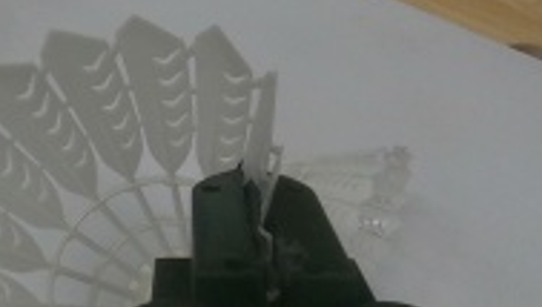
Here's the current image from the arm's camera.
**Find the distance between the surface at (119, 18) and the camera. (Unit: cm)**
34.7 centimetres

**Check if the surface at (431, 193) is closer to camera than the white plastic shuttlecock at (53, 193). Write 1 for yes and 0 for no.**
0

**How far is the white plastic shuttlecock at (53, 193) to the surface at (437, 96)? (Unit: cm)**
23.2 centimetres

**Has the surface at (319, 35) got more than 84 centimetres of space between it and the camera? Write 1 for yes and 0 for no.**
0

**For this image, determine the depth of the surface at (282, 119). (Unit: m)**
0.318 metres

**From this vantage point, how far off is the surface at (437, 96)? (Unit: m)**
0.341 metres

